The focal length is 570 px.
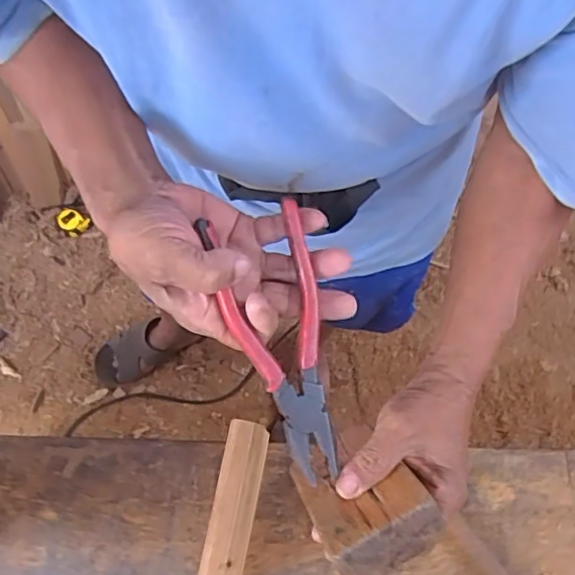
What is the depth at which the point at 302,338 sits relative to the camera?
15.20 inches

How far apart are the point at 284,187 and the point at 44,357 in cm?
107.1

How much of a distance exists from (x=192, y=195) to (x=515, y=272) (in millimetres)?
244

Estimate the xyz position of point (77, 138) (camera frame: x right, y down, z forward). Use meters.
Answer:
(-0.146, -0.102, 0.403)

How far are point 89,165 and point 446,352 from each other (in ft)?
0.954

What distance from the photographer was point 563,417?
4.207ft

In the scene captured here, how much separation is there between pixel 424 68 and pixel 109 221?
211mm

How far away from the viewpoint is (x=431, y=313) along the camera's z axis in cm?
135.3

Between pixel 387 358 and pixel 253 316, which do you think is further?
pixel 387 358

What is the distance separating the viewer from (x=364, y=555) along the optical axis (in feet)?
1.112

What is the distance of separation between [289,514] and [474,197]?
398 millimetres

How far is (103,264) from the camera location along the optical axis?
1.397 metres

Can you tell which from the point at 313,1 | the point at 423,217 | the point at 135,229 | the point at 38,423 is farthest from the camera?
the point at 38,423

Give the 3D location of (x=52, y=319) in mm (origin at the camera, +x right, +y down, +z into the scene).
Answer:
(-565, 78, 1359)

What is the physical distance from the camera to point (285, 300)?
1.323ft

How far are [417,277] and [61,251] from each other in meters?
0.975

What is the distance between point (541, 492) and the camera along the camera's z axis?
2.081 ft

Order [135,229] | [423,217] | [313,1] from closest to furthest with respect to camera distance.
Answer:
[313,1]
[135,229]
[423,217]

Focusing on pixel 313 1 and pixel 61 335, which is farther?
pixel 61 335

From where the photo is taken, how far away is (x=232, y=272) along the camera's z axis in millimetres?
362

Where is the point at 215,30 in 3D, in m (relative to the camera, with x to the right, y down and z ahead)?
(-0.038, -0.135, 0.313)

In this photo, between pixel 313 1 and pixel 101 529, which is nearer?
pixel 313 1

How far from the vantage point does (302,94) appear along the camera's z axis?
0.362 meters
